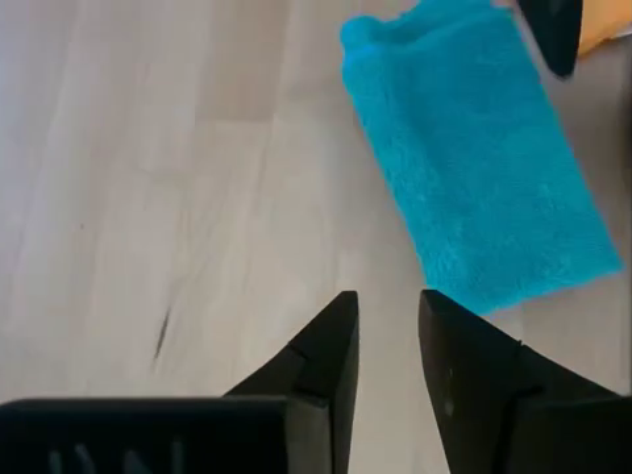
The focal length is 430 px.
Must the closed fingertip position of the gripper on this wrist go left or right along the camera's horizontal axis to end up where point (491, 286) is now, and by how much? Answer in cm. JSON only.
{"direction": "right", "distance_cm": 5.9}

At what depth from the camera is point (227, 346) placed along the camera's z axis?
0.23m

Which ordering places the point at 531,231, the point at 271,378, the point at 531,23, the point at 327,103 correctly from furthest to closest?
the point at 327,103 → the point at 531,231 → the point at 531,23 → the point at 271,378

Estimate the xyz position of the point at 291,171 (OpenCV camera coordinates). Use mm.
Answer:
(-13, -36, 238)

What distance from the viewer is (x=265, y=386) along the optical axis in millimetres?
62

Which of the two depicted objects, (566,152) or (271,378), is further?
(566,152)

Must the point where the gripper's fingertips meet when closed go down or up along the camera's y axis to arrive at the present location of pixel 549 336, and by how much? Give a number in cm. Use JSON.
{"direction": "down", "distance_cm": 2.8}

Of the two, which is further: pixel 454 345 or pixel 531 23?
pixel 531 23

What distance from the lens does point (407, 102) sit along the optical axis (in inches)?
8.02

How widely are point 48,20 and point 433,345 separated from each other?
32.7cm

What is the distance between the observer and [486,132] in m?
0.20

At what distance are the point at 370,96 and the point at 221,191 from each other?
9.7 cm

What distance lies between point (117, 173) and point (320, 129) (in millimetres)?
123

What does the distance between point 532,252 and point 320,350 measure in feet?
0.47

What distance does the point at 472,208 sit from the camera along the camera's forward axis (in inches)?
7.48

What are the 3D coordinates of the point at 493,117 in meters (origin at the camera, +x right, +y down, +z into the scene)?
(0.084, -0.056, 0.195)

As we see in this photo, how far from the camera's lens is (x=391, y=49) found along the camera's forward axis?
0.688 feet

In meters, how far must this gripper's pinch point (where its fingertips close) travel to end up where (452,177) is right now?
0.11

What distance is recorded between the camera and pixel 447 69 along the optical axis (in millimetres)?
204

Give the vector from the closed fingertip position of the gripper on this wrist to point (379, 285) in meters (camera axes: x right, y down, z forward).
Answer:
(0.015, 0.005, 0.109)

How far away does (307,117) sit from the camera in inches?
9.50

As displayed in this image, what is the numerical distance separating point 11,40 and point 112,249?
0.16 metres

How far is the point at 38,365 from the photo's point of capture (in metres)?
0.25

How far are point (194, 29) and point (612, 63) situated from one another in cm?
24.0

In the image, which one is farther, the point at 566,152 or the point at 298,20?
the point at 298,20

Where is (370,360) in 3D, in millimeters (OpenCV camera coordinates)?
(28, 62, 212)

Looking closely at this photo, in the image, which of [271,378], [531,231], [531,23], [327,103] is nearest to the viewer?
[271,378]
